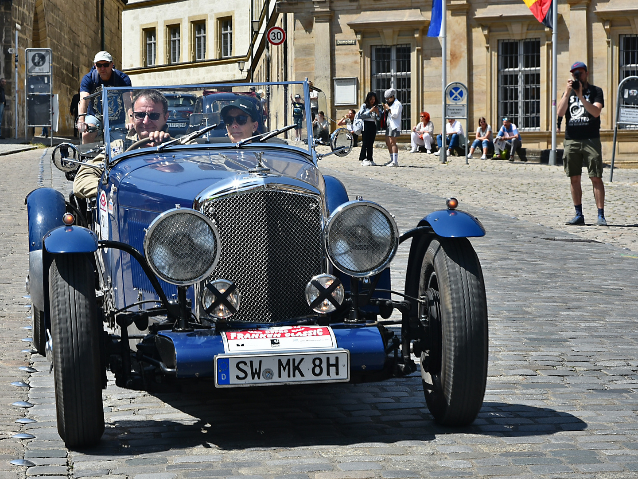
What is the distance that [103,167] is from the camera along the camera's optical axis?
6.10m

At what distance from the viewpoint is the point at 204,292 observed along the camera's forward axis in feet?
15.2

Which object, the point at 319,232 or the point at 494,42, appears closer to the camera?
the point at 319,232

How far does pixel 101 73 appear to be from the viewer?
26.4 feet

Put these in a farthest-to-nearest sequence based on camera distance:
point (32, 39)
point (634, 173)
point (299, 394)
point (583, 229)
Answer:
point (32, 39) > point (634, 173) > point (583, 229) > point (299, 394)

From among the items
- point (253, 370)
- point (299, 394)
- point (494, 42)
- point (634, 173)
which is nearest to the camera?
point (253, 370)

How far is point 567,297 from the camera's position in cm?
847

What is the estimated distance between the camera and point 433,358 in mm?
4815

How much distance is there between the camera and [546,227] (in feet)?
44.1

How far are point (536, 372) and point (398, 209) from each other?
26.4ft

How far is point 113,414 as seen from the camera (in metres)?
5.08

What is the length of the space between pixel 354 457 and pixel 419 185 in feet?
47.7

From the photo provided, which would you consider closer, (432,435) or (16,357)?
(432,435)

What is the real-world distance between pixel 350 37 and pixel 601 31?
750 centimetres

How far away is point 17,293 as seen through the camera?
27.8ft

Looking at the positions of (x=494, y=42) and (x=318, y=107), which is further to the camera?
(x=494, y=42)

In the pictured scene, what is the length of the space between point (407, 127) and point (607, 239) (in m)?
20.3

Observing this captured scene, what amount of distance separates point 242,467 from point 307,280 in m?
1.02

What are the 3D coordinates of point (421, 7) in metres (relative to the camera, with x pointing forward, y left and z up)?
(31.91, -3.15, 7.11)

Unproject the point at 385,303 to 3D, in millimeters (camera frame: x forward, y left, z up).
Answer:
(4999, -321, -308)

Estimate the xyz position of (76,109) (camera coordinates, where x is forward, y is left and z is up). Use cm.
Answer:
(838, 195, 104)

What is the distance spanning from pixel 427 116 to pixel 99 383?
1013 inches

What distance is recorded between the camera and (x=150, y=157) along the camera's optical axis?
5.66 meters
